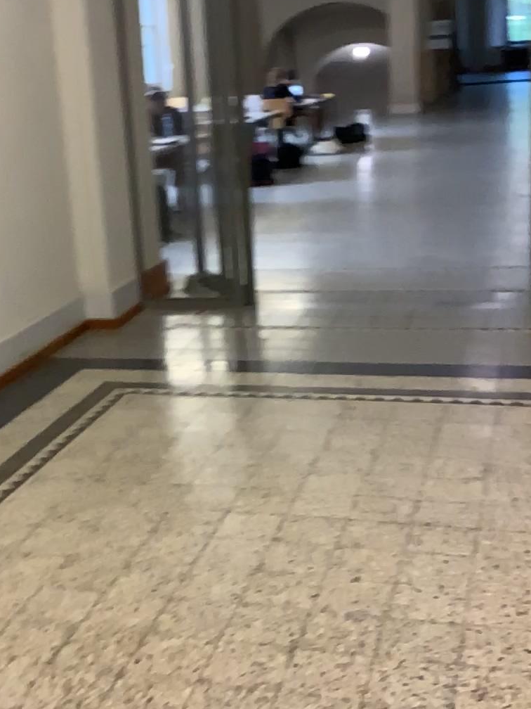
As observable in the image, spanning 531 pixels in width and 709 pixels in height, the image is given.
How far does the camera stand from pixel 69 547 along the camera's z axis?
3.56m

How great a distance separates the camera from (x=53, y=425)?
4722 mm

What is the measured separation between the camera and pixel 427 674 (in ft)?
9.16

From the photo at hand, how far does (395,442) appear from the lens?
4.38 m

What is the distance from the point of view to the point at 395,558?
3.41 m

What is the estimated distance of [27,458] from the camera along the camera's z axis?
4376 mm

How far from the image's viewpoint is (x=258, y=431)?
4.54 meters

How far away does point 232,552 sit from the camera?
11.4ft
